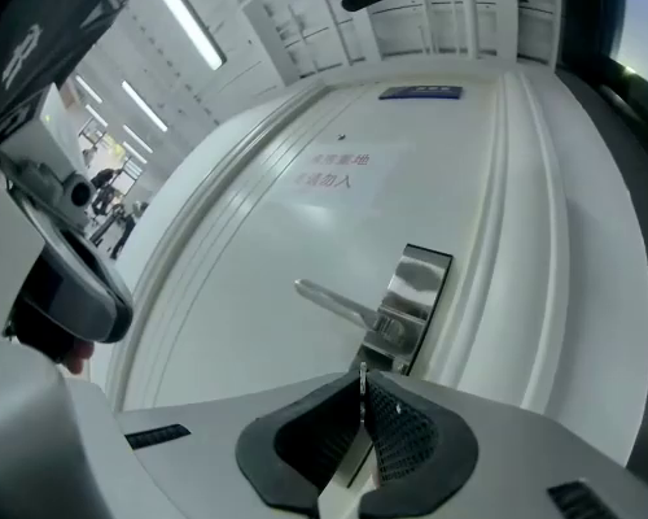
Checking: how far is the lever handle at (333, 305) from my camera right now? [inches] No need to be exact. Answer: 8 inches
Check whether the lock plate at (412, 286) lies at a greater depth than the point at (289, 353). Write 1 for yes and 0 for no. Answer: 0
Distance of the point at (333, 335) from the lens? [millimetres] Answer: 262 millimetres
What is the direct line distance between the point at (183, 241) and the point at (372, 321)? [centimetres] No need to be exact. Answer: 69 centimetres
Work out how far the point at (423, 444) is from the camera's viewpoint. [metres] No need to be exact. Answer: 0.05 metres
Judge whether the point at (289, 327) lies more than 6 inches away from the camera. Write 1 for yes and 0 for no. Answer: 1
